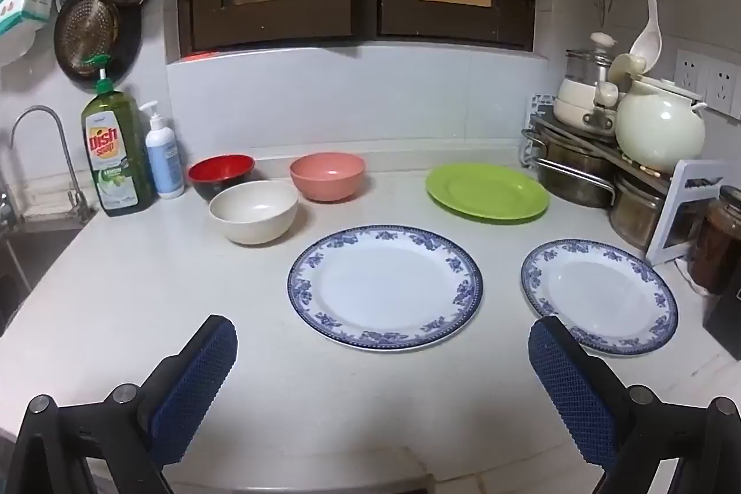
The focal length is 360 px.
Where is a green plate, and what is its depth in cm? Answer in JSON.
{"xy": [481, 190], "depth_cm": 62.1}
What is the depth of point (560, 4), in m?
0.588
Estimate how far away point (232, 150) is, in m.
0.640
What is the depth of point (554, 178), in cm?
60.8
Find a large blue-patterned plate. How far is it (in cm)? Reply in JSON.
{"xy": [372, 287], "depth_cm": 39.6}
